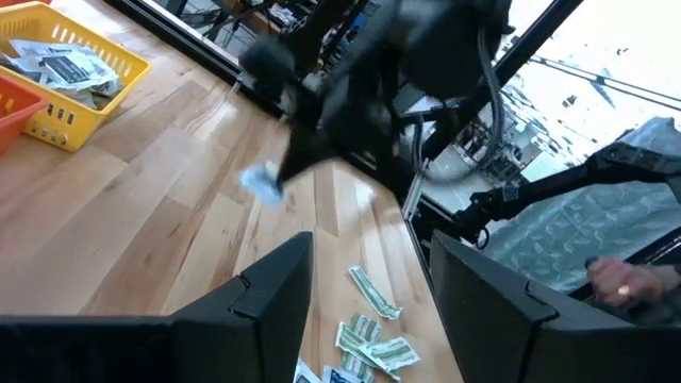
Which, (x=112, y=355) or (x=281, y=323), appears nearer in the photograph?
(x=112, y=355)

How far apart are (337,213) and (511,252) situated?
2.11m

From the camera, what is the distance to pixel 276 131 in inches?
25.79

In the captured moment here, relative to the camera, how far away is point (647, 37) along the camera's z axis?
3.08 meters

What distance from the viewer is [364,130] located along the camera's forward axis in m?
0.27

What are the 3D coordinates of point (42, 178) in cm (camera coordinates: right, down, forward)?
(-24.0, -1.3, 27.2)

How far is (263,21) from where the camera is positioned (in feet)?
5.48

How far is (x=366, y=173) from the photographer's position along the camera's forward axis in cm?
79.6

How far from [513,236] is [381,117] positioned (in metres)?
2.36

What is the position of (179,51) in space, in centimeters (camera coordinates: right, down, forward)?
(-30.8, -27.0, 64.5)

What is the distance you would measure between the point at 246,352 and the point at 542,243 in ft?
8.17

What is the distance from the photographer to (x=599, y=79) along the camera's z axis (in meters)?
3.38

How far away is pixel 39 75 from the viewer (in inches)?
11.82

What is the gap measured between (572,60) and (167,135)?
429.8cm

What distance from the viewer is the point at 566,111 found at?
3611 millimetres

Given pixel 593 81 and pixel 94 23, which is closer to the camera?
pixel 94 23

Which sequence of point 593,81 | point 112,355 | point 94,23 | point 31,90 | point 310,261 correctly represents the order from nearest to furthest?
point 112,355 → point 310,261 → point 31,90 → point 94,23 → point 593,81
